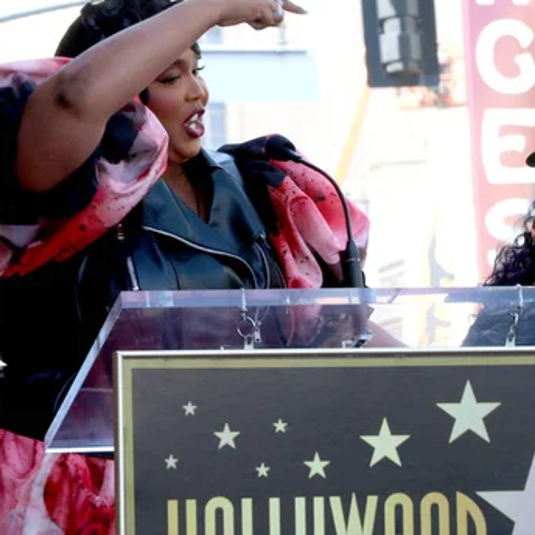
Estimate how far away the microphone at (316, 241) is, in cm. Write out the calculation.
Opposite edges: (279, 134), (279, 347)
Actual size across the line of sight ≈ 38.9 cm
Size in pixels = 347 − 134 = 213 px
Focal length ≈ 1790 px
Depth = focal length × actual size / size in pixels = 1790 × 38.9 / 213 = 326.9 cm
